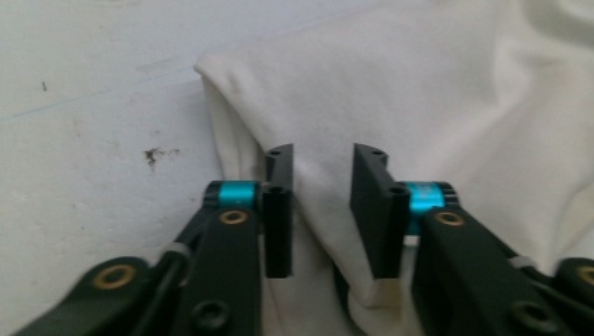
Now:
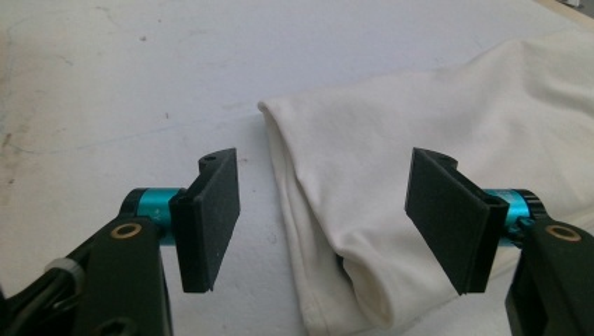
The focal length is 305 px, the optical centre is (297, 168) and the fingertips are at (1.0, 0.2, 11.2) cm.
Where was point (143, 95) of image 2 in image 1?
[0, 53]
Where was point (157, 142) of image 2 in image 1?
[29, 131]
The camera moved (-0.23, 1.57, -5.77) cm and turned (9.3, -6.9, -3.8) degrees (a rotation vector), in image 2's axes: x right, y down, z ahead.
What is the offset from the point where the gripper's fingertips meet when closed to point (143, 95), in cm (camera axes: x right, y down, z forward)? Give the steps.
In image 1: (0, 53)
Lens distortion: small
Without the rotation = (0, 53) rotated by (-9.3, 6.9, 3.8) degrees = (81, 99)
Parallax in x = 81 − 143 = -62 px
Pixels from centre = 81 − 297 = -216 px
Depth = (focal length × move right − pixels from centre × move ahead) ÷ parallax = (305 × (-0.23) − (-216) × (-5.77)) ÷ (-62) = (-70.15 − 1246.32) ÷ (-62) = -1316.47 ÷ (-62) = 21.2 cm
Right of the camera = (x − centre x) × depth ÷ focal length = (143 − 297) × 21.2 ÷ 305 = -10.7 cm
Down from the camera = (y − centre y) × depth ÷ focal length = (95 − 168) × 21.2 ÷ 305 = -5.1 cm
From the fingertips = (right, down, depth) − fingertips = (-10.7, -5.1, 21.2) − (1.0, 0.2, 11.2) = (-11.7, -5.3, 10.0) cm
Is that point where the fingertips would close? no
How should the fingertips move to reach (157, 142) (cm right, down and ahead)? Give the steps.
In image 1: (29, 131)
Lens distortion: small
Without the rotation = (29, 131) rotated by (-9.3, 6.9, 3.8) degrees = (91, 167)
Parallax in x = 91 − 157 = -66 px
Pixels from centre = 91 − 297 = -206 px
Depth = (focal length × move right − pixels from centre × move ahead) ÷ parallax = (305 × (-0.23) − (-206) × (-5.77)) ÷ (-66) = (-70.15 − 1188.62) ÷ (-66) = -1258.77 ÷ (-66) = 19.1 cm
Right of the camera = (x − centre x) × depth ÷ focal length = (157 − 297) × 19.1 ÷ 305 = -8.8 cm
Down from the camera = (y − centre y) × depth ÷ focal length = (142 − 168) × 19.1 ÷ 305 = -1.6 cm
From the fingertips = (right, down, depth) − fingertips = (-8.8, -1.6, 19.1) − (1.0, 0.2, 11.2) = (-9.8, -1.8, 7.9) cm
Is that point where the fingertips would close? no
